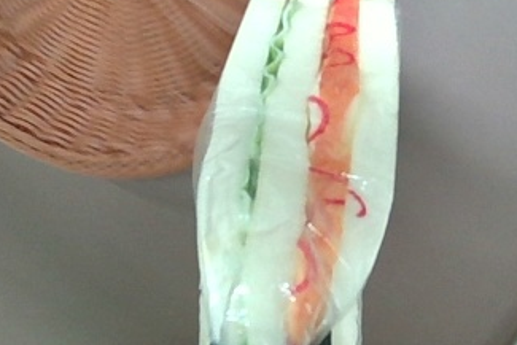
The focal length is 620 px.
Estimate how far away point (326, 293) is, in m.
0.131
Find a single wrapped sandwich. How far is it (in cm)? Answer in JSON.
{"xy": [298, 178], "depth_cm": 13.9}
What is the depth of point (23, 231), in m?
0.488
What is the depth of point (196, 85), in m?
0.422
